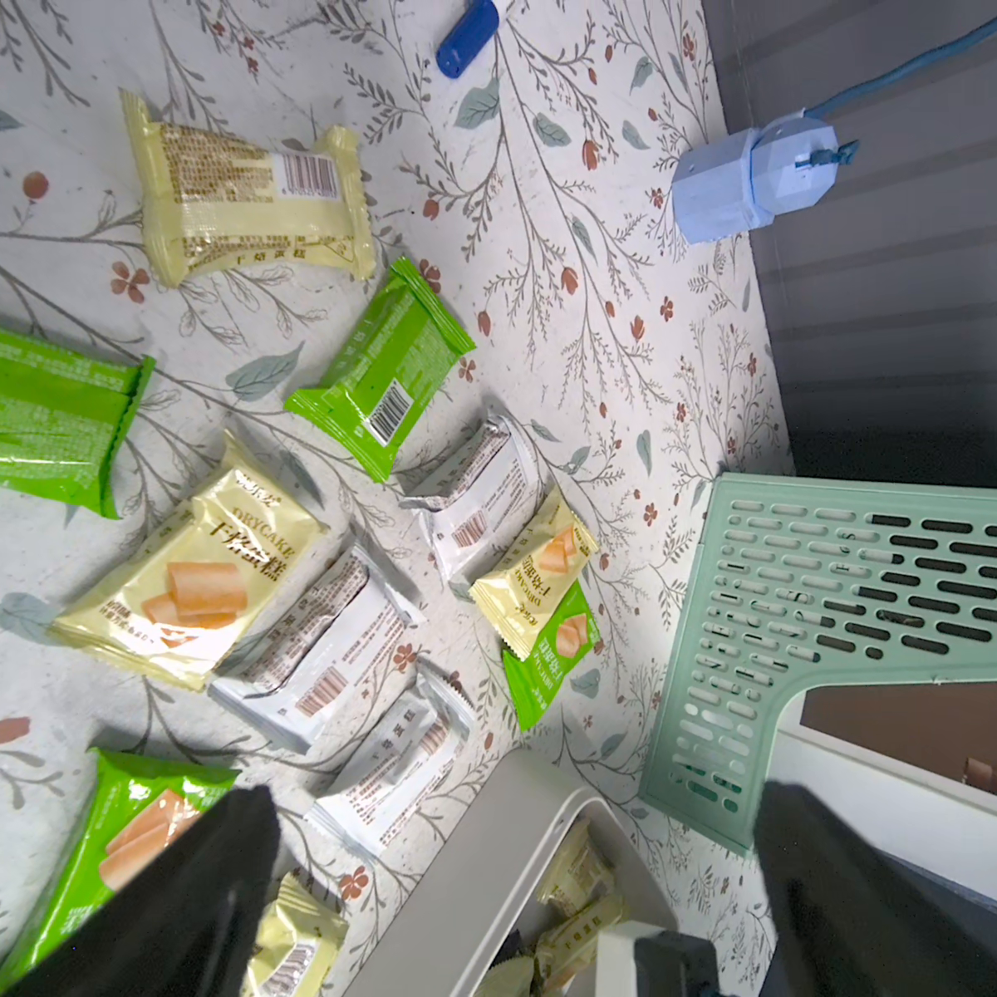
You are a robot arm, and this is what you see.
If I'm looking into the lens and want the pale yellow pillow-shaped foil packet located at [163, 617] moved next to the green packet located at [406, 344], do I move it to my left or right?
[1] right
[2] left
2
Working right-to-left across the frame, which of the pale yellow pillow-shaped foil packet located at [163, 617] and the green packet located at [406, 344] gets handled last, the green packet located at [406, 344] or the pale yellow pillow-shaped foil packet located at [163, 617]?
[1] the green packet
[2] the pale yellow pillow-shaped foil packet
2
